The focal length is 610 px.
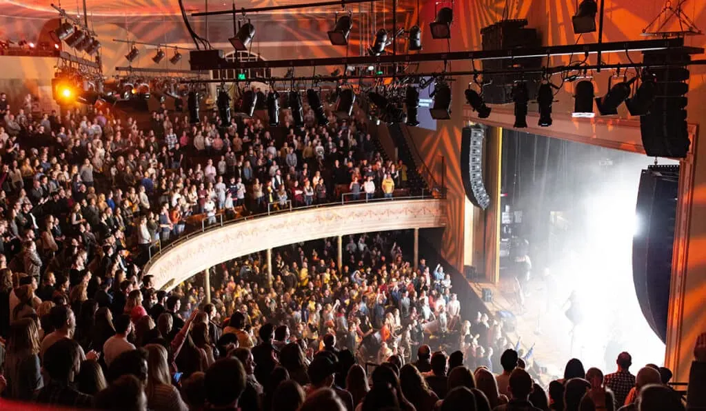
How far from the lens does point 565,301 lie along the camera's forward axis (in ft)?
46.6

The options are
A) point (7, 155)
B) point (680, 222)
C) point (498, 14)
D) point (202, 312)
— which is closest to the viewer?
point (202, 312)

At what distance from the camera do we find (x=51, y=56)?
19.2 meters

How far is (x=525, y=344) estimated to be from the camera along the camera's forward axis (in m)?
13.4

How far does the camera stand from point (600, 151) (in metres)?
13.5

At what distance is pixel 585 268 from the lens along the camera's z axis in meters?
14.2

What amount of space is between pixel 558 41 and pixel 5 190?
410 inches

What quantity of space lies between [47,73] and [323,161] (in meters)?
9.45

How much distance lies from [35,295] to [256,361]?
2.75m

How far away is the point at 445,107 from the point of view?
24.5 ft

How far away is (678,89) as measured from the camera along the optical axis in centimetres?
589

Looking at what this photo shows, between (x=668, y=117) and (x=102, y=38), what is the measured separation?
20.2 metres

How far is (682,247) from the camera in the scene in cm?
746

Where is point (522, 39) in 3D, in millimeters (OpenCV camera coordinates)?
(3209, -3144, 11477)

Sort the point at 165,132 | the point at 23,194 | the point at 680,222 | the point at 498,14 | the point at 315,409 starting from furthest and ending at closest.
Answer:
the point at 165,132
the point at 498,14
the point at 23,194
the point at 680,222
the point at 315,409

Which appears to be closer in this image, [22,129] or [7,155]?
[7,155]

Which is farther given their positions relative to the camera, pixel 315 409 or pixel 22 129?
pixel 22 129

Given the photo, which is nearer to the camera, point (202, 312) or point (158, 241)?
point (202, 312)

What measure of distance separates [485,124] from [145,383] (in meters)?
13.2

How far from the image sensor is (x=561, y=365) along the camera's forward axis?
1237cm

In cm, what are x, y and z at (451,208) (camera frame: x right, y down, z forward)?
(296, 9, 1811)

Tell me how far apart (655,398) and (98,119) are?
51.1 ft

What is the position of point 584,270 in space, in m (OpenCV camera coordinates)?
(5.43, 1.53, 14.20)
